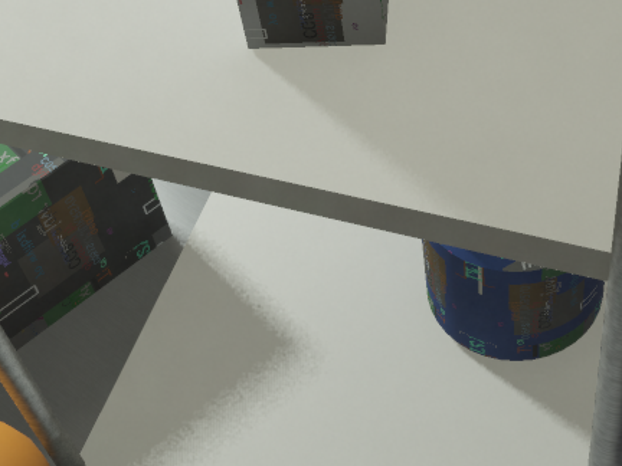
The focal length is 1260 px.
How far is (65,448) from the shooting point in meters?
0.560

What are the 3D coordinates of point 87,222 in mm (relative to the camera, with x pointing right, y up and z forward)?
(-111, 5, 617)

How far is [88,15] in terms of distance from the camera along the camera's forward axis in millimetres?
370

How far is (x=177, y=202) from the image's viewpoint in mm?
685

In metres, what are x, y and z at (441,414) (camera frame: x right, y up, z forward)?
(0.059, -0.083, 0.577)

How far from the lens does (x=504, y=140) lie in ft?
1.058

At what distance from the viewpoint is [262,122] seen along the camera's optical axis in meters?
0.336

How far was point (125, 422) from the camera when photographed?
0.595 meters

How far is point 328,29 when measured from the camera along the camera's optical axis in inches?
13.50

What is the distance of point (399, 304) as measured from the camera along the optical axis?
0.614m

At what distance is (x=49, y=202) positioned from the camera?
0.590 meters
